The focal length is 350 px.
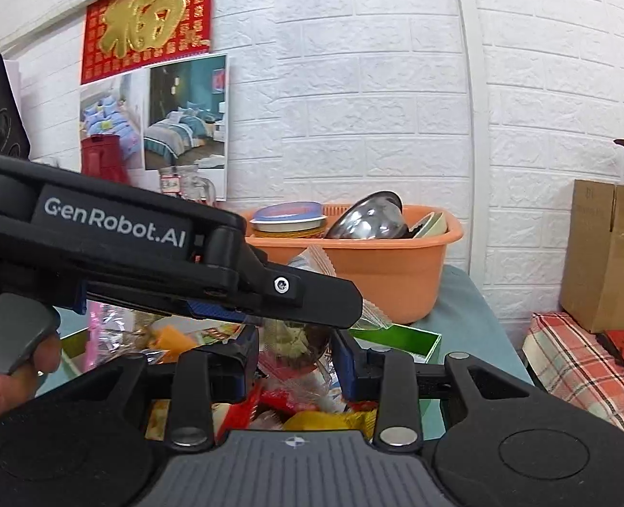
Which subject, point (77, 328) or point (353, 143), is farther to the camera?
point (353, 143)

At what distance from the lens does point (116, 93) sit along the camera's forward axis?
61.7cm

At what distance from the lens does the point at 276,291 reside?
10.2 centimetres

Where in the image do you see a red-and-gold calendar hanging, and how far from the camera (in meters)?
(148,13), 0.565 meters

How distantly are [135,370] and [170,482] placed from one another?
1.54 inches

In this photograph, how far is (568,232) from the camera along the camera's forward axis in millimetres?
549

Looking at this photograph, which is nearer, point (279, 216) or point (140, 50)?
point (279, 216)

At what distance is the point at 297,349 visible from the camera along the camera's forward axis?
128 millimetres

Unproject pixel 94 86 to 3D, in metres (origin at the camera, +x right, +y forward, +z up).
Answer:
(-0.477, 0.622, 0.368)

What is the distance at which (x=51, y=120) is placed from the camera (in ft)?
2.231

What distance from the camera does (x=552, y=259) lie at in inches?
22.44

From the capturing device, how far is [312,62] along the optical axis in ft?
1.834

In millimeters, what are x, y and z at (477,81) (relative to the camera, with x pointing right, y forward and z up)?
(283, 508, 287)

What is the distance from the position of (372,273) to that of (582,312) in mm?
426

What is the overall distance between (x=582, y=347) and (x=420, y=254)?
34.3cm

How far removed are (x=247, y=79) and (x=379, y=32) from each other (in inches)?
9.88

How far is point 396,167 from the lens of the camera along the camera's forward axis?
586 millimetres

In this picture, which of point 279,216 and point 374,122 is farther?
point 374,122
